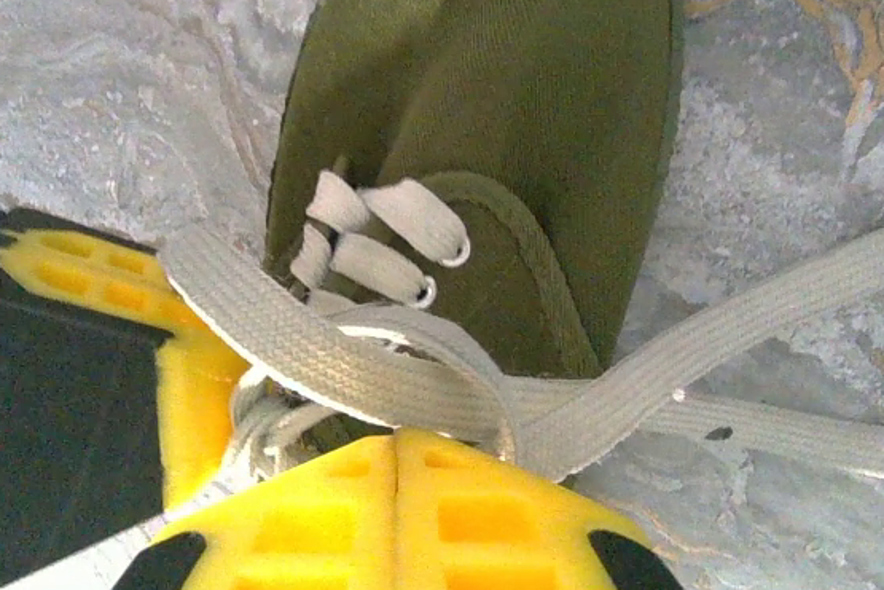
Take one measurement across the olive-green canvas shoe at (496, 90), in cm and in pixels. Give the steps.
Physical size: about 9.4 cm
Edges: (304, 40), (672, 136)
Size in pixels = sqrt((672 - 304)^2 + (136 - 40)^2) = 380 px
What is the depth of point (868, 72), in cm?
13.8
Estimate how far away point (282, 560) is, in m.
0.06
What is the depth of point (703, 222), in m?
0.15
